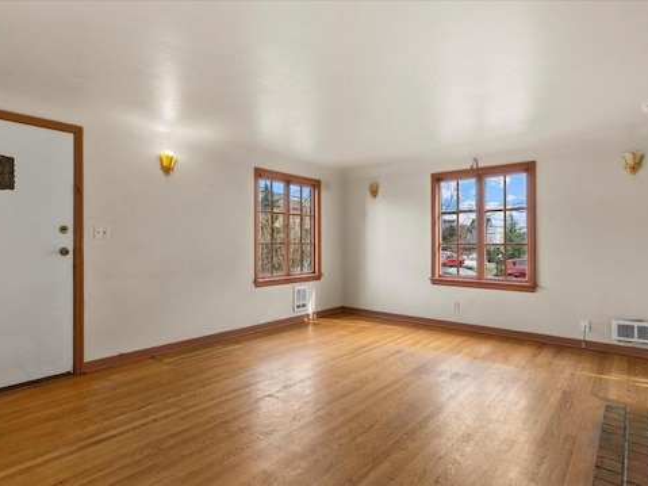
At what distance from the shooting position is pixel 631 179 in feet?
13.2

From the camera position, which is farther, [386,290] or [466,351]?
[386,290]

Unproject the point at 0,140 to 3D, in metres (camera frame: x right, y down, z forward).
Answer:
(-2.48, -0.79, 3.14)

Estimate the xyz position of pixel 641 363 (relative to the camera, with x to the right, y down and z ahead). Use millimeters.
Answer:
(3060, 1158, 3786)

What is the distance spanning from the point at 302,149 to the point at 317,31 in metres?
2.82

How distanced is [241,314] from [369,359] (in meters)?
1.79

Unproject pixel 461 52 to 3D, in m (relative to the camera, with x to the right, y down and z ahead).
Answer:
(0.82, -1.13, 2.35)

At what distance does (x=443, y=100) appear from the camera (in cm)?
318

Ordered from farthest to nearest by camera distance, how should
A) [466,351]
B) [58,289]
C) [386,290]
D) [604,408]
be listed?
[386,290], [466,351], [58,289], [604,408]

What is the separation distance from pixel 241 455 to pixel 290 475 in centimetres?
34

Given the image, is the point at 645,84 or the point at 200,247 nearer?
the point at 645,84

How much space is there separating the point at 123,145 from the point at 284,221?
2.33 m

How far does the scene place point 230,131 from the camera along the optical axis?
417 centimetres

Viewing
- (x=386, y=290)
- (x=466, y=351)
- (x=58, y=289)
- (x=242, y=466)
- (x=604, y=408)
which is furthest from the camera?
(x=386, y=290)

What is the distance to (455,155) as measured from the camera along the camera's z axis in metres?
5.10

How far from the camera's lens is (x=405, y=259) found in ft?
18.9

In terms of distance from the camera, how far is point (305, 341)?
462 cm

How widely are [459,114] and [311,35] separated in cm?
181

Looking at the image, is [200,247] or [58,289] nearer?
[58,289]

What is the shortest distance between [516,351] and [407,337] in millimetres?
1193

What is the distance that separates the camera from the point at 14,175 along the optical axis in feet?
10.5

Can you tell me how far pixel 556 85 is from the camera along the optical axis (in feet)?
9.39

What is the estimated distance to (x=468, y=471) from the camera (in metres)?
2.00
